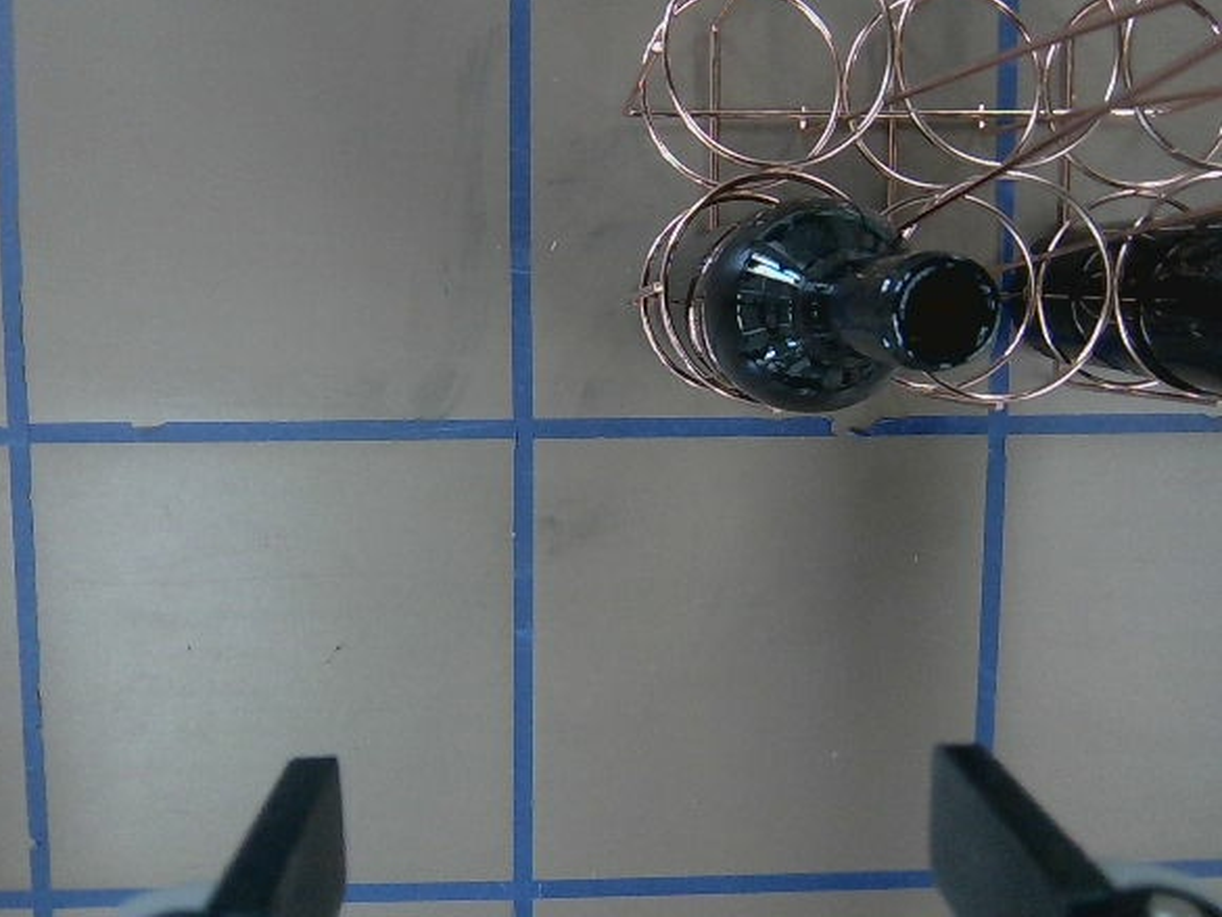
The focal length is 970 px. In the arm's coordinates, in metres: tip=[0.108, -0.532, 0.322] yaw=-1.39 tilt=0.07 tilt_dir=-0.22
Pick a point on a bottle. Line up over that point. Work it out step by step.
Bottle: pixel (807, 301)
Going straight down, the gripper lands at: (568, 514)
Gap right in the picture ≈ 0.067 m
Gap up in the picture ≈ 0.087 m
Picture right, in the arm's axes = (cos(yaw), sin(yaw)) = (cos(-1.39), sin(-1.39)) = (0.180, -0.984)
Picture up, in the arm's axes = (-sin(yaw), cos(yaw)) = (0.984, 0.180)
Move = gap right · picture right + gap up · picture up = 0.067 · (0.180, -0.984) + 0.087 · (0.984, 0.180) = (0.098, -0.050) m
New position = tip + move = (0.108, -0.532) + (0.098, -0.050) = (0.206, -0.582) m
Distance to move = √(0.098² + (-0.050)²) = 0.110 m
Lined up before moving (within 0.02 m)? 0.110 ≥ 0.02, so no
